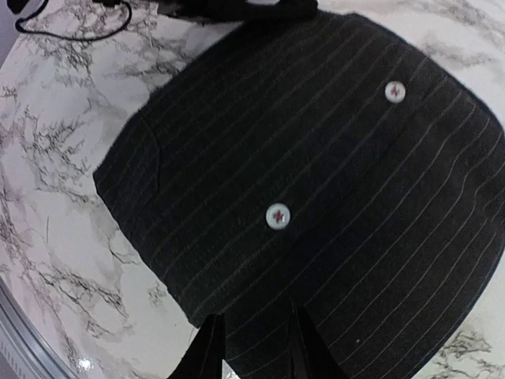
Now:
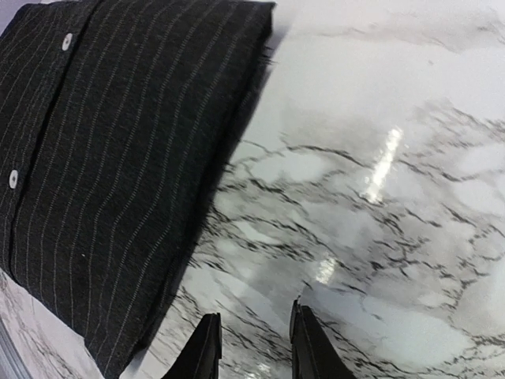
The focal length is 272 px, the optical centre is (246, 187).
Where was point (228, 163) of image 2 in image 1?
hidden
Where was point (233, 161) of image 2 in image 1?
hidden
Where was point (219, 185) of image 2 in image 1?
hidden
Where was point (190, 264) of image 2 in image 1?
hidden
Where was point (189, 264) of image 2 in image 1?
hidden
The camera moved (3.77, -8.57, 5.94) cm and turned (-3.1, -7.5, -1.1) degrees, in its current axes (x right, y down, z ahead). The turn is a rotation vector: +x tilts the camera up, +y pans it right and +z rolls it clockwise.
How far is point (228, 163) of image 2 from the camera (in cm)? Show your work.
Same point in image 1: hidden, so can't triangulate
Estimated depth ≈ 12.8 cm
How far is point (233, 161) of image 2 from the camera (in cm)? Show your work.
Same point in image 1: hidden, so can't triangulate
Estimated depth ≈ 12.8 cm
